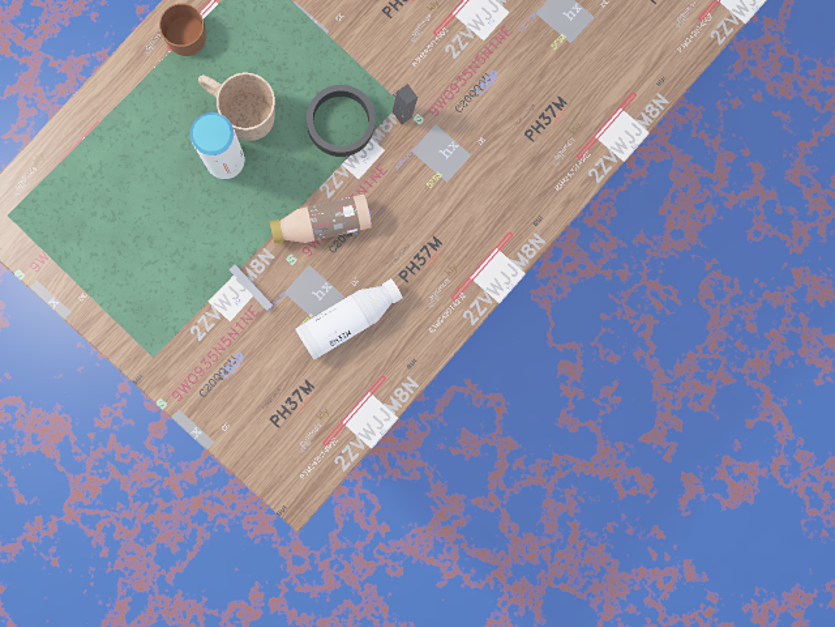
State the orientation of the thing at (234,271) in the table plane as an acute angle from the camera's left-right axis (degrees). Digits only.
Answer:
47
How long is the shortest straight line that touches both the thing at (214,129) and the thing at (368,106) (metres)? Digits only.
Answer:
0.093
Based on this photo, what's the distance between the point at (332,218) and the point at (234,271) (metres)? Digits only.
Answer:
0.151
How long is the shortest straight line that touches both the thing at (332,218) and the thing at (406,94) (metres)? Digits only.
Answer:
0.115
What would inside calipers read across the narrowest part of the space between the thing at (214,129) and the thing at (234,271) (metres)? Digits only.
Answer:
0.118
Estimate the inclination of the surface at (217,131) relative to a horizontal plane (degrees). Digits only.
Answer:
0
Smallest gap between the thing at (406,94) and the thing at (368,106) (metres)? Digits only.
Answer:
0.026
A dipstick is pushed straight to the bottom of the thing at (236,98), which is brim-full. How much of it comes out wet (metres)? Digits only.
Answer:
0.066
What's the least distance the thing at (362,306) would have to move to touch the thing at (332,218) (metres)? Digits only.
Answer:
0.074
